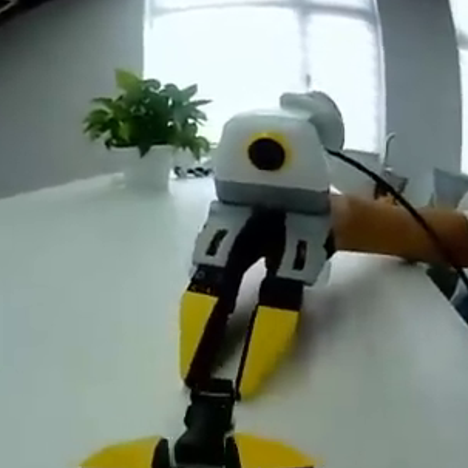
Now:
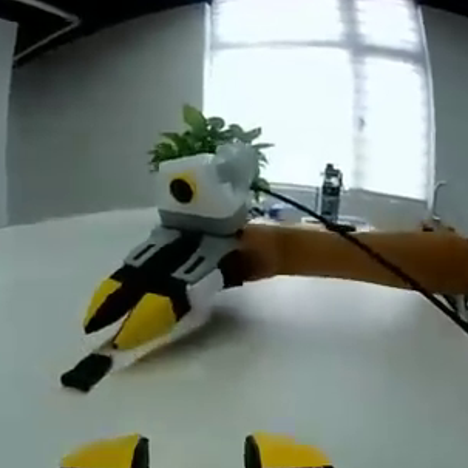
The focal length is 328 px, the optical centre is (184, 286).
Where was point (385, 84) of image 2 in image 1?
[333, 41]
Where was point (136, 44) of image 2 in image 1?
[74, 16]
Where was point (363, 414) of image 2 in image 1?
[307, 389]
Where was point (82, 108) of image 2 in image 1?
[22, 87]
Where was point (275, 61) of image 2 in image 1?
[217, 22]
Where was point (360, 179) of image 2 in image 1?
hidden
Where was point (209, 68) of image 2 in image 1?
[149, 34]
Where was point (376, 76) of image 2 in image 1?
[323, 33]
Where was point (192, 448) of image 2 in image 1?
[88, 446]
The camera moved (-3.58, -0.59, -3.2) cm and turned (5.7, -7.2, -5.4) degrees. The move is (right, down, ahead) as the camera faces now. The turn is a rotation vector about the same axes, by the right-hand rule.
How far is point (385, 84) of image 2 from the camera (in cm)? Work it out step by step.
In image 1: (333, 41)
Lens distortion: too large to triangulate
Depth: about 170.5 cm
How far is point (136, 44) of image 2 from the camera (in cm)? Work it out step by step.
In image 1: (74, 16)
Lens distortion: too large to triangulate
Depth: about 233.6 cm
